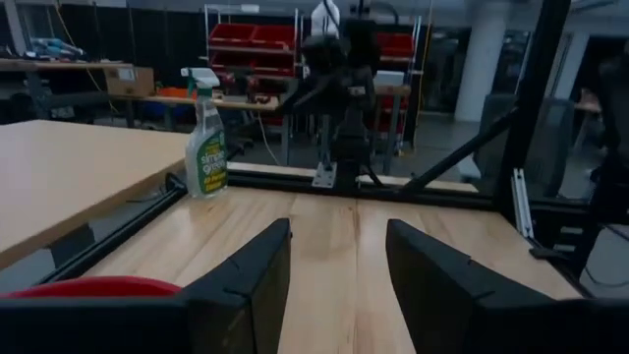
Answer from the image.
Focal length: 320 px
point (x=413, y=49) depth from viewpoint (m):
3.56
depth reading for point (x=472, y=20) (m):
4.53
3D distance between point (x=438, y=125) and point (x=472, y=20) (m):
1.54
depth to point (x=507, y=14) (m):
4.48
